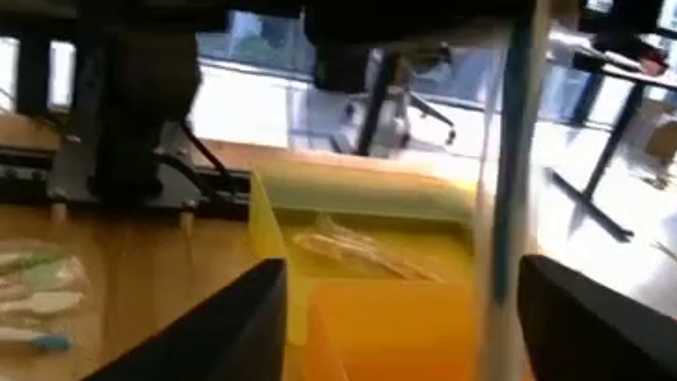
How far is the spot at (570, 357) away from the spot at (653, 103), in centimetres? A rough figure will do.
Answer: ~454 cm.
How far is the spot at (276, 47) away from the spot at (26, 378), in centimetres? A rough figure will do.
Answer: ~333 cm.
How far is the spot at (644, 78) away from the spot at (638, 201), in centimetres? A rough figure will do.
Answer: ~111 cm.
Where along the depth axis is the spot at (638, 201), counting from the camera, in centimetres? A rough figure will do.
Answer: ~346 cm.
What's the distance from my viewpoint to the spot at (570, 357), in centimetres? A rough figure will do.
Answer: ~8 cm.
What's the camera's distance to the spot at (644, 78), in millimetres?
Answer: ~2594 mm.
